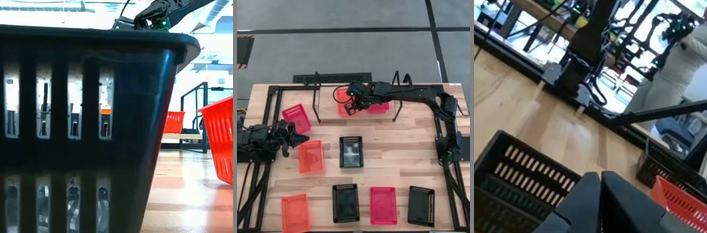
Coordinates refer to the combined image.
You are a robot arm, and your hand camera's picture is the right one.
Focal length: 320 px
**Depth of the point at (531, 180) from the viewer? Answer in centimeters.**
37.1 centimeters

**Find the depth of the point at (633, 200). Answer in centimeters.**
8.2 centimeters

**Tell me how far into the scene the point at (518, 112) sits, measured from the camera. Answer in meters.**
0.552 meters

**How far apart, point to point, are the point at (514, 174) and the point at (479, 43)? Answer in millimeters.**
433 millimeters

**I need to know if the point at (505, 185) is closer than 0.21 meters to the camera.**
no

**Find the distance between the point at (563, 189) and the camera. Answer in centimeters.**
37.5 centimeters

